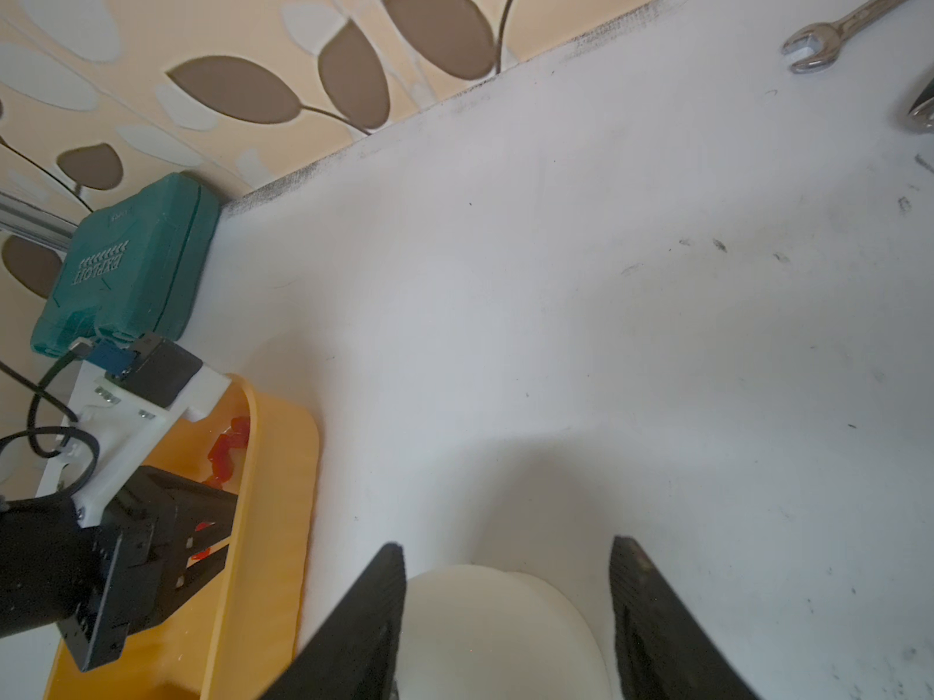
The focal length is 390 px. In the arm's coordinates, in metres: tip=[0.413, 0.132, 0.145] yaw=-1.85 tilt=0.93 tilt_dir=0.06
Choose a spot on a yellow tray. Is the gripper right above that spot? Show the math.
Yellow tray: pixel (217, 652)
Where the gripper would land: (609, 541)
Offset right in the picture ≈ -0.205 m
Offset up in the picture ≈ -0.054 m
Picture right, in the arm's axes = (cos(yaw), sin(yaw)) = (cos(-1.85), sin(-1.85)) = (-0.276, -0.961)
Picture up, in the arm's axes = (-sin(yaw), cos(yaw)) = (0.961, -0.276)
Move = offset right · picture right + offset up · picture up = -0.205 · (-0.276, -0.961) + (-0.054) · (0.961, -0.276) = (0.005, 0.212) m
New position = tip + move = (0.413, 0.132) + (0.005, 0.212) = (0.418, 0.344) m
Distance to move = √(0.005² + 0.212²) = 0.212 m
Lined up (within 0.02 m)? 0.212 ≥ 0.02, so no
